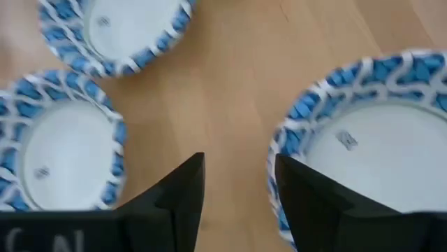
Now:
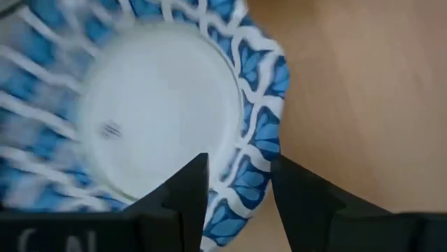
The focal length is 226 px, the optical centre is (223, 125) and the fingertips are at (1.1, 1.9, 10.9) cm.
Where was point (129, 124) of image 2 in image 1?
[56, 165]
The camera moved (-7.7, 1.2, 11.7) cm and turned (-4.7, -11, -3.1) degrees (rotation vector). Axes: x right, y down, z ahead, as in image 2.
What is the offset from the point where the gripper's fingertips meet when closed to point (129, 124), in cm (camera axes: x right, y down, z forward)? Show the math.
Match in image 1: (56, 165)
Lens distortion: too large to triangulate
Estimated depth ~ 15.5 cm
Right of the camera = (x - centre x) * depth / focal length = (129 - 223) * 15.5 / 226 = -6.4 cm
Down from the camera = (y - centre y) * depth / focal length = (124 - 125) * 15.5 / 226 = -0.1 cm
From the fingertips = (right, down, depth) - fingertips = (-6.4, -0.1, 15.5) - (1.1, 1.9, 10.9) = (-7.5, -2.0, 4.6) cm
If I closed now, would that point be between the fingertips? no
